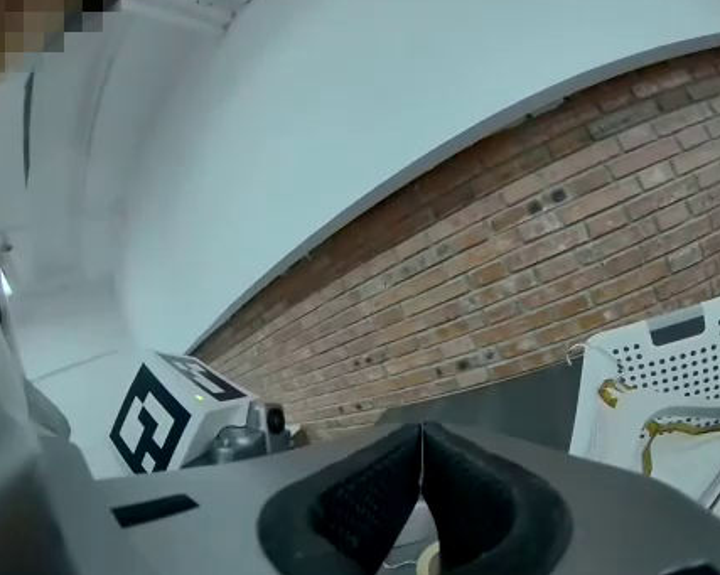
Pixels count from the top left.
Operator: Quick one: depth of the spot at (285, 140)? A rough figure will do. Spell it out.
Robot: eighty-three centimetres
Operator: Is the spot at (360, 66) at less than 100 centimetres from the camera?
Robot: yes
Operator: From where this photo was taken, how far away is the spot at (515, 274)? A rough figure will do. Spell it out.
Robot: sixty-one centimetres
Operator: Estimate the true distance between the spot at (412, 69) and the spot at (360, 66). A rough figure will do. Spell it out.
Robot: eighteen centimetres
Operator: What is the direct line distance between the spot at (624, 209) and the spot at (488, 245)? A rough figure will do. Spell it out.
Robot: thirty-nine centimetres
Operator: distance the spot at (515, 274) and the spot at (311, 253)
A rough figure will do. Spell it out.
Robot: seventy-four centimetres
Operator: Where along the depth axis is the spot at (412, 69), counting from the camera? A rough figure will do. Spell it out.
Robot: fifty-five centimetres
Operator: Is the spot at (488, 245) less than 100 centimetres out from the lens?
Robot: yes
